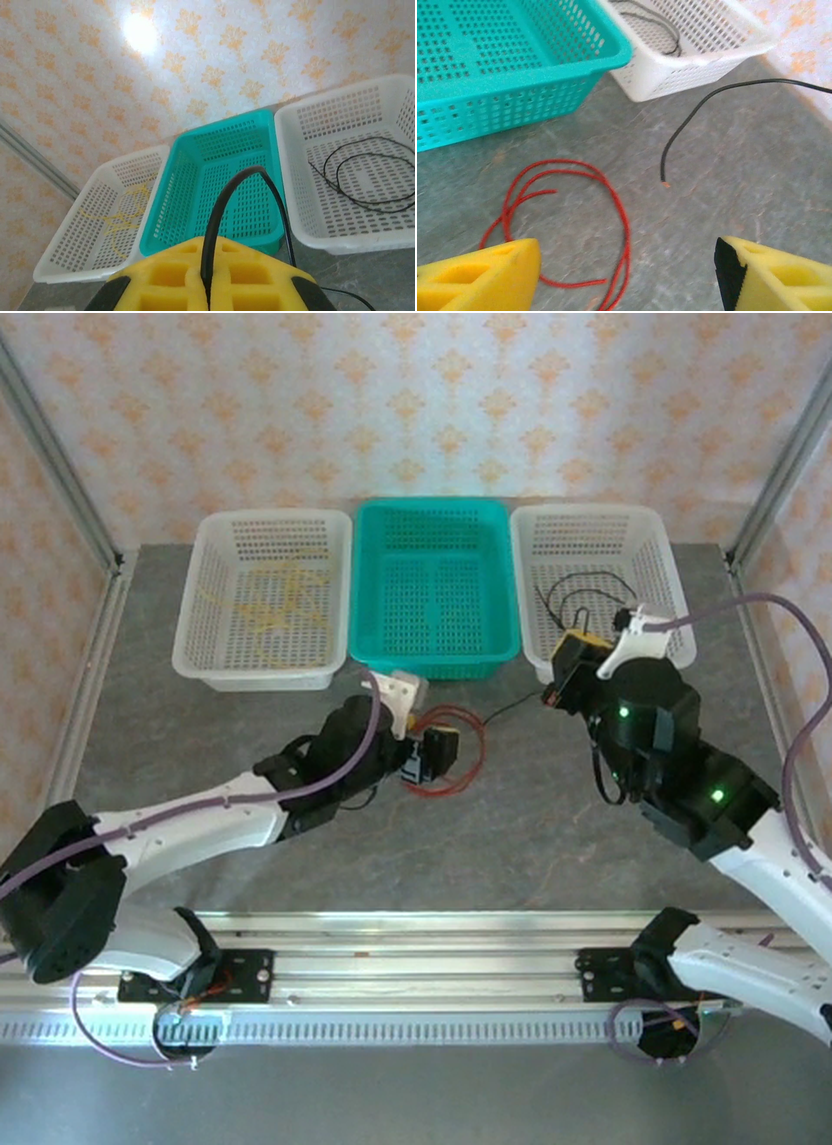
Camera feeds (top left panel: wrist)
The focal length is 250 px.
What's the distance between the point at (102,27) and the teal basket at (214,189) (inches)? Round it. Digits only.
17
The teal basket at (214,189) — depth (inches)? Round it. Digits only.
25
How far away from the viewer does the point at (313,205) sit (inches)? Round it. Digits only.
18
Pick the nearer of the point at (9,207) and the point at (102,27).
point at (102,27)
